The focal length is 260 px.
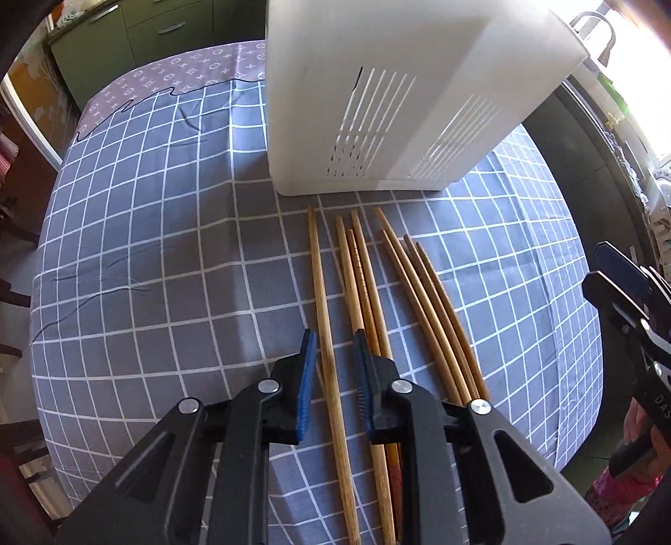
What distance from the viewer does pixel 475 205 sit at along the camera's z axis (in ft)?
0.618

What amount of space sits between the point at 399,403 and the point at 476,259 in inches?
5.61

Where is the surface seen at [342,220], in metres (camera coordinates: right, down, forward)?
(0.006, -0.034, 0.159)

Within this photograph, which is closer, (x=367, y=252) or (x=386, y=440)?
(x=386, y=440)

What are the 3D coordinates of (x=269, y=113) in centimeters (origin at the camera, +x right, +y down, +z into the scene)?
(-2.7, -6.9, 9.2)

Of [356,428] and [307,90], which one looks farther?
[356,428]

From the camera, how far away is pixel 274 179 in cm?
13.9

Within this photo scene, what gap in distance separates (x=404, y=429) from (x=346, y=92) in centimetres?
11.7

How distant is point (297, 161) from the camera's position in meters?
0.121

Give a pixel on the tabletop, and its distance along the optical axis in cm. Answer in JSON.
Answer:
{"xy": [147, 251], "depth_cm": 13.0}

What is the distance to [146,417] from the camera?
0.104 meters

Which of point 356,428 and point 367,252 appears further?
point 367,252

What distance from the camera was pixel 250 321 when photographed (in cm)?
13.3

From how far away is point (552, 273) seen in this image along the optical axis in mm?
193

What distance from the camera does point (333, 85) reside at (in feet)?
0.251

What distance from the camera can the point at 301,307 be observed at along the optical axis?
5.53 inches

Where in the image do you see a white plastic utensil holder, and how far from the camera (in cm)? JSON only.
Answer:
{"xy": [378, 105], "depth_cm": 8.9}

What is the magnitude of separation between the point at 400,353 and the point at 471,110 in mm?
138

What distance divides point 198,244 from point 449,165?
16.3 cm
